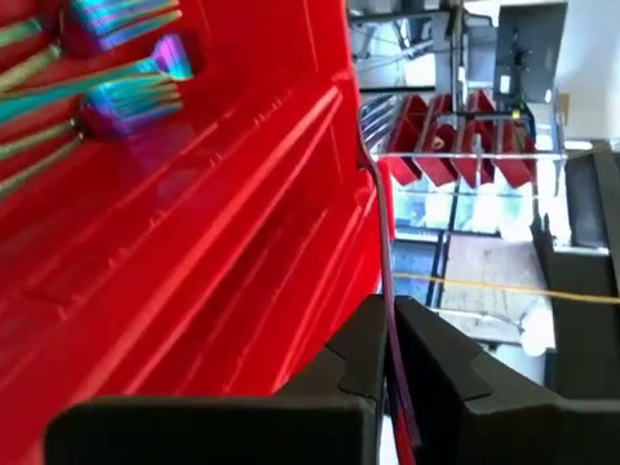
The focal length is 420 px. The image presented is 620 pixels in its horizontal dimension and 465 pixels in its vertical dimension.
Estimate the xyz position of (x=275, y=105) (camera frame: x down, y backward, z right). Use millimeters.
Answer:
(-78, -259, -20)

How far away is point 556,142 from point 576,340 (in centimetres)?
159.1

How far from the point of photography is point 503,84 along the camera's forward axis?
226.6 centimetres

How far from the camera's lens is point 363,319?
84 mm

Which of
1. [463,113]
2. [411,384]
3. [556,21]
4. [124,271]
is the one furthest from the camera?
[463,113]

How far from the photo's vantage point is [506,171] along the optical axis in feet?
11.586

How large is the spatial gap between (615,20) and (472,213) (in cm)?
188.9

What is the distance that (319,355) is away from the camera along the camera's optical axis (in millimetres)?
70

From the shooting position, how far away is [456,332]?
0.075 m

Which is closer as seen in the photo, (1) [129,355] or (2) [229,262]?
(1) [129,355]

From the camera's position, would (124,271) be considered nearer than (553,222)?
Yes

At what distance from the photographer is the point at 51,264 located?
0.169 metres

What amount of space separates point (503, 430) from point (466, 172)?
402.9cm

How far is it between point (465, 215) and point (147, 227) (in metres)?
4.173

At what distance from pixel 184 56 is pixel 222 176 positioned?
0.417 feet

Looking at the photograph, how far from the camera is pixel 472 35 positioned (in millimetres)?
2232

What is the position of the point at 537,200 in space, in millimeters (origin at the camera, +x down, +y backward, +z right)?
(-293, -3725, 2115)

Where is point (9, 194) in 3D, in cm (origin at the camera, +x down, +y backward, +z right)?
(-1.8, -20.3, -13.9)

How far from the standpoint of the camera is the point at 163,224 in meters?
0.175

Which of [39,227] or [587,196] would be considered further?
[587,196]

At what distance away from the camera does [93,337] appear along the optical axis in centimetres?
13.5

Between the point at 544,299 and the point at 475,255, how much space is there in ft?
2.579

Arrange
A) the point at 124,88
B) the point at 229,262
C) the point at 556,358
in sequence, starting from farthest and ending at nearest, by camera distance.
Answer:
the point at 556,358
the point at 124,88
the point at 229,262
